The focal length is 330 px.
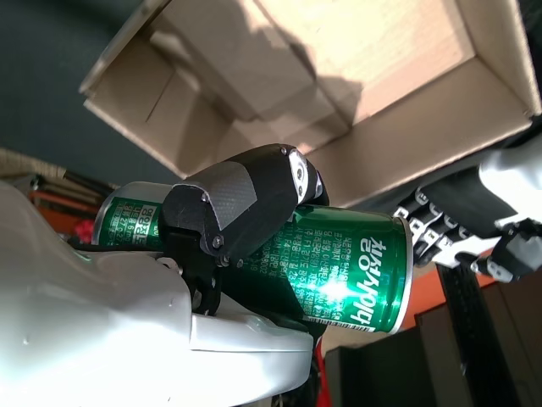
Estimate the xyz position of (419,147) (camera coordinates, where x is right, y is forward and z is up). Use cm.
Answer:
(10.4, 23.6, 4.1)

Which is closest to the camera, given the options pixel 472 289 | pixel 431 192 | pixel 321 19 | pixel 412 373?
pixel 321 19

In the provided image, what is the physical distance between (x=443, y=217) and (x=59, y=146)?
0.395 m

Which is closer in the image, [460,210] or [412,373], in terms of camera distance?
[460,210]

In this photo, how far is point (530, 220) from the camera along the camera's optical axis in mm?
239

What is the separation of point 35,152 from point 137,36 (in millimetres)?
214

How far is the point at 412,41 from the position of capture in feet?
0.786

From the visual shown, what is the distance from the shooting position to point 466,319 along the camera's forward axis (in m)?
0.456

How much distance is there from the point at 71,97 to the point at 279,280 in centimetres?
29.4

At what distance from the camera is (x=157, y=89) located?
0.245 meters

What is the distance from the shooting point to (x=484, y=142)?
0.204 metres

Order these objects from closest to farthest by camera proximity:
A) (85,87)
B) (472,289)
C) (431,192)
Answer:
(85,87) → (431,192) → (472,289)

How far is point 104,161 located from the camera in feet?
1.215

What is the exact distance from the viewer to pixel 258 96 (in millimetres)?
284

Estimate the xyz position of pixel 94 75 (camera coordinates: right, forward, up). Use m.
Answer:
(-0.102, 0.189, 0.074)

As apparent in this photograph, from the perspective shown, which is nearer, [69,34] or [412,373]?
[69,34]

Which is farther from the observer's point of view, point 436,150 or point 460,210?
point 460,210

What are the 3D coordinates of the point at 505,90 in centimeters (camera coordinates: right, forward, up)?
(15.1, 21.5, 7.5)

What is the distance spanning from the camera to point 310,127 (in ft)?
0.992

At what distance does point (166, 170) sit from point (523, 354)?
2191mm

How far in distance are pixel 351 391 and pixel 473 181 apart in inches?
122.43

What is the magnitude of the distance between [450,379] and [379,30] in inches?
97.70

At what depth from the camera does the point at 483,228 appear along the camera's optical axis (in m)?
0.277
